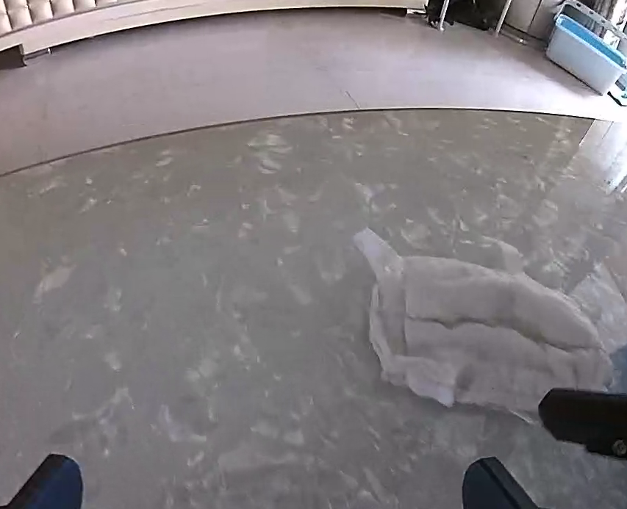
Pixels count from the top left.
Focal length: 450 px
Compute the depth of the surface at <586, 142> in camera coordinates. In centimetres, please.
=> roughly 41.3 cm
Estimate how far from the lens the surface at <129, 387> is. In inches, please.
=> roughly 8.1 in
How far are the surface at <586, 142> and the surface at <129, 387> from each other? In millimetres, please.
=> roughly 481 mm
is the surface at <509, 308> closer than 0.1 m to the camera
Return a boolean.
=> false
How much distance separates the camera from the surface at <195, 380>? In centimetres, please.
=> roughly 21.3 cm
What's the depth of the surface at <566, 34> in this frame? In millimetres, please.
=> roughly 1440 mm
